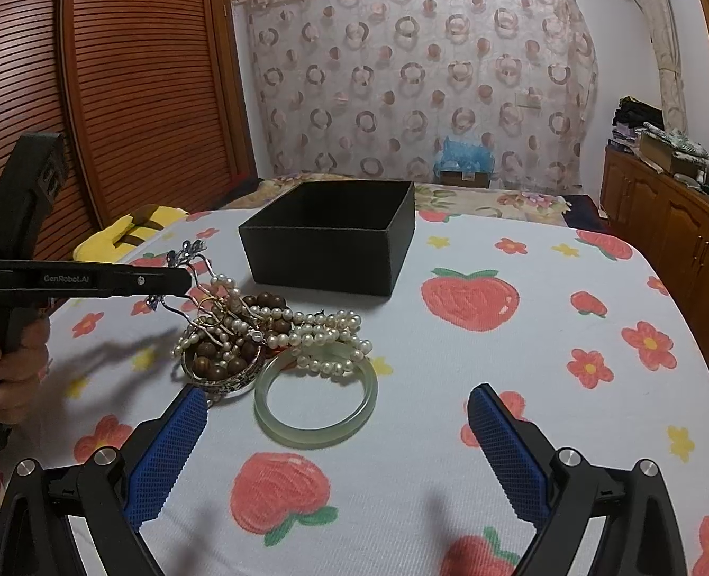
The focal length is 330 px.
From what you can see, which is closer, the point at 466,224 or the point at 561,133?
the point at 466,224

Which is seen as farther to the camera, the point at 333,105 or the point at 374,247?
the point at 333,105

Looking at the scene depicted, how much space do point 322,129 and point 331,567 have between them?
91.41 inches

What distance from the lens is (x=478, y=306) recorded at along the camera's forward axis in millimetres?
234

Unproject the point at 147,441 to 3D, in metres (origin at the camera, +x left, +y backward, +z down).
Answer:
(0.054, -0.066, 0.040)

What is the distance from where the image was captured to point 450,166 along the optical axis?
6.055 ft

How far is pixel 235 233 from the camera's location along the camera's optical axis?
401mm

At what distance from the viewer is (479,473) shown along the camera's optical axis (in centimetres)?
13.0

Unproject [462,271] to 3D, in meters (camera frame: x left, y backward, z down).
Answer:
(-0.095, -0.276, -0.015)

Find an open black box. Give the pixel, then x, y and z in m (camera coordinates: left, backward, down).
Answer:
(333, 243), at (0.015, -0.238, -0.033)

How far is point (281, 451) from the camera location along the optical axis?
0.15 m

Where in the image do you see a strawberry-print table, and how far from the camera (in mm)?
(524,354), 189 mm

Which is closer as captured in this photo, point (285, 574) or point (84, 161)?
point (285, 574)

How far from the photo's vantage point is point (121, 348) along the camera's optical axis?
0.745ft

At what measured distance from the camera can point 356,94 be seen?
1.87 metres

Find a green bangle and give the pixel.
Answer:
(316, 407)

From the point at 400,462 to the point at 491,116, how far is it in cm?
213.3

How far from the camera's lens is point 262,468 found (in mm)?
143

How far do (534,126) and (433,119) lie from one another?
65.5cm

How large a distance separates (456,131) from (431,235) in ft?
6.14
